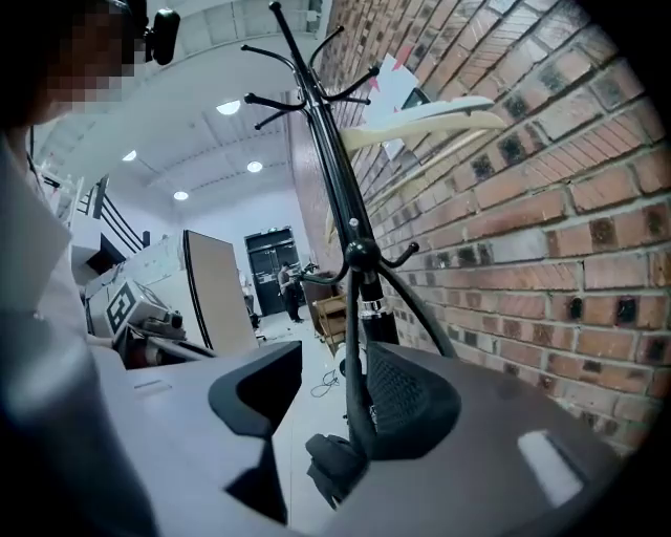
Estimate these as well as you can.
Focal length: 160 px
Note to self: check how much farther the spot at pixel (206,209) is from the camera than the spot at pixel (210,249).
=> It's 12 feet deeper.
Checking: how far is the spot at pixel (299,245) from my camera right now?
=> The camera is 19 feet from the spot at pixel (299,245).
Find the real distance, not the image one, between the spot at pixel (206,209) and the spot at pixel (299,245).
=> They're about 14 feet apart.
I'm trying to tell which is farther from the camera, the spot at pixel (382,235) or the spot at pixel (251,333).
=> The spot at pixel (251,333) is the more distant one.
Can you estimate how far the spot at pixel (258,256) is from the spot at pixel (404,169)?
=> roughly 20 feet
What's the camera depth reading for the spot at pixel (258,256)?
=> Close to 18 feet.
